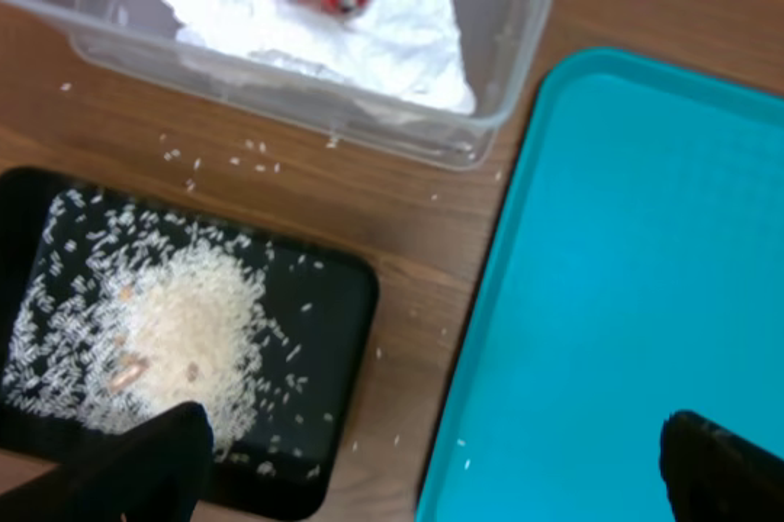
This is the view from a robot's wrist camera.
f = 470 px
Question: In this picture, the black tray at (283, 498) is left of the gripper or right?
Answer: left

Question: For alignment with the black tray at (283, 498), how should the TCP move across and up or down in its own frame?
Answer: 112 mm to the left and 229 mm down

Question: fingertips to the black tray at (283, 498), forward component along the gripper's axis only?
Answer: 157 mm

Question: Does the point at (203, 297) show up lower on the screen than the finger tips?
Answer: no

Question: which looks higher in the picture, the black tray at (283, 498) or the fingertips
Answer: the fingertips

